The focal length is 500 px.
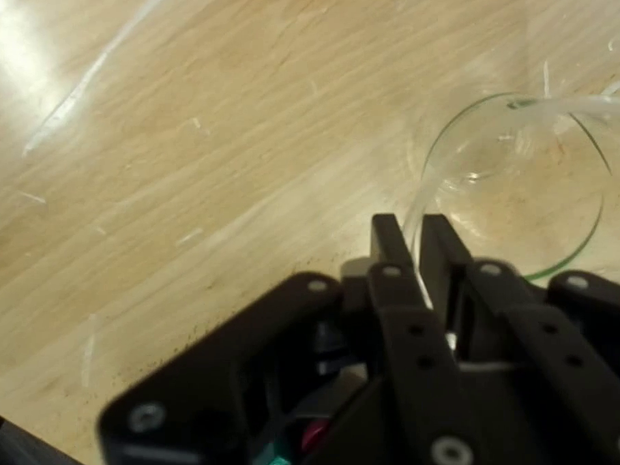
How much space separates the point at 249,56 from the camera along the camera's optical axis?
0.219 meters

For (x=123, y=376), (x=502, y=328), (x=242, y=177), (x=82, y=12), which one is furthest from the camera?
(x=123, y=376)

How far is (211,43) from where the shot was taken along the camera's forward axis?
0.705ft

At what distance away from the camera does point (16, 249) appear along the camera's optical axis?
0.860 feet

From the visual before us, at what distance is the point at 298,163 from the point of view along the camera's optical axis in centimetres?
24.4

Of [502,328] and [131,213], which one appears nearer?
[502,328]

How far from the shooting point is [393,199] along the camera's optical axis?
0.842 feet

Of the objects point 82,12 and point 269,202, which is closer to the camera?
point 82,12

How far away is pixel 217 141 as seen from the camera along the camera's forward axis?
23.7 centimetres

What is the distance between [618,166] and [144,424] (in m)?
0.263

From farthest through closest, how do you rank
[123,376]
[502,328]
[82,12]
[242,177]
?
[123,376], [242,177], [82,12], [502,328]

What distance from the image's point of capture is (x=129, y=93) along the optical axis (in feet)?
0.735

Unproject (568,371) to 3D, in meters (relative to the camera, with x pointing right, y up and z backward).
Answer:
(0.042, -0.023, -0.080)

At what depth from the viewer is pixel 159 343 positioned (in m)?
0.300

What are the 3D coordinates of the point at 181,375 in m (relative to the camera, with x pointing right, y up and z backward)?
(-0.022, -0.025, -0.088)

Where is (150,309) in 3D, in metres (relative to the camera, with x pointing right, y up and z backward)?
(-0.090, -0.043, -0.286)

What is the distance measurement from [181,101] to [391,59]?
96 mm

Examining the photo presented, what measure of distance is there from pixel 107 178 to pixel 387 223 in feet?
0.499

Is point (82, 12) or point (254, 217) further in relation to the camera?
point (254, 217)

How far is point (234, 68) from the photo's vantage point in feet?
0.724

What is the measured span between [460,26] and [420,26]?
0.69 inches

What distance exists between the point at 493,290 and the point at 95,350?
0.259 meters

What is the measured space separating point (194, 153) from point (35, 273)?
112 millimetres
